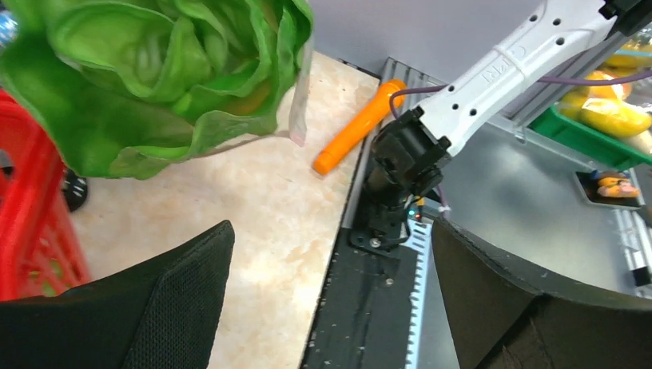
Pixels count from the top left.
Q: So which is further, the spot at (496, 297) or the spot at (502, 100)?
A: The spot at (502, 100).
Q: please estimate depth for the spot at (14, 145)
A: 0.186 m.
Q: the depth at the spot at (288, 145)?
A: 0.511 m.
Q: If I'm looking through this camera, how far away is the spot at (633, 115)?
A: 0.635 m.
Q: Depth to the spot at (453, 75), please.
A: 0.681 m.
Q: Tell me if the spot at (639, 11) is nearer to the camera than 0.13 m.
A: No.
